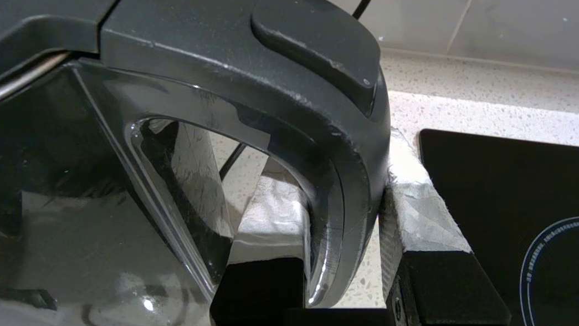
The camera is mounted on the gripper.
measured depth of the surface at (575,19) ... 30.8 cm
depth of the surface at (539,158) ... 33.6 cm
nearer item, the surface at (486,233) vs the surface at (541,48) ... the surface at (486,233)
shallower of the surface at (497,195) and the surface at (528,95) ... the surface at (497,195)
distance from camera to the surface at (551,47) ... 33.3 cm
